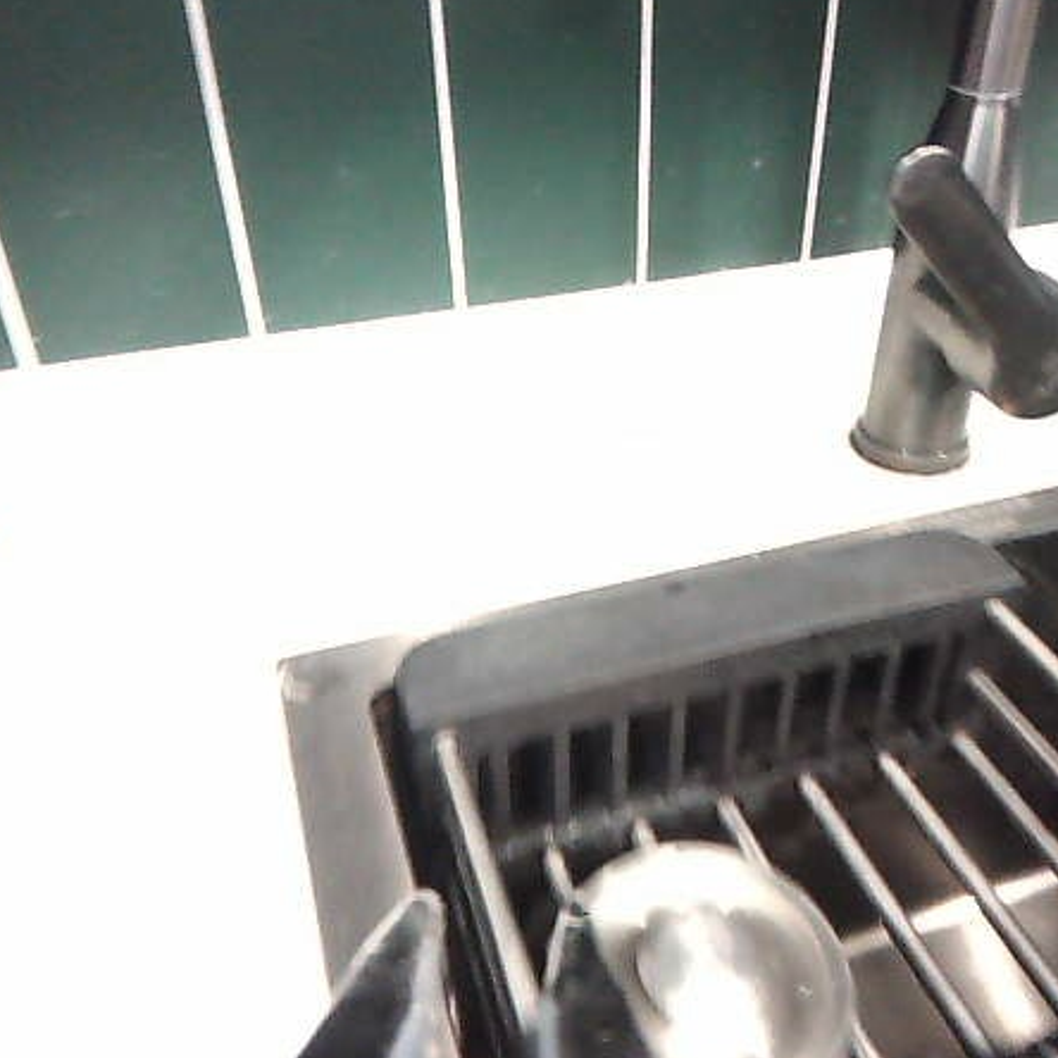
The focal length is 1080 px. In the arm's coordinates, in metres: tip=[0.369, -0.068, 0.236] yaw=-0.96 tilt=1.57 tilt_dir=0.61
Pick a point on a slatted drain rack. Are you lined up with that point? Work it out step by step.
Slatted drain rack: pixel (963, 837)
Spot straight below the gripper: below the image
Error right in the image ≈ 0.123 m
Error up in the image ≈ 0.213 m
Image right, in the arm's axes = (cos(yaw), sin(yaw)) = (cos(-0.96), sin(-0.96)) = (0.574, -0.819)
Image up, in the arm's axes = (-sin(yaw), cos(yaw)) = (0.819, 0.574)
Move = error right · image right + error up · image up = 0.123 · (0.574, -0.819) + 0.213 · (0.819, 0.574) = (0.245, 0.022) m
New position = tip + move = (0.369, -0.068) + (0.245, 0.022) = (0.614, -0.046) m
Length of the move = √(0.245² + 0.022²) = 0.246 m
Lined up (within 0.02 m)? 0.246 ≥ 0.02, so no
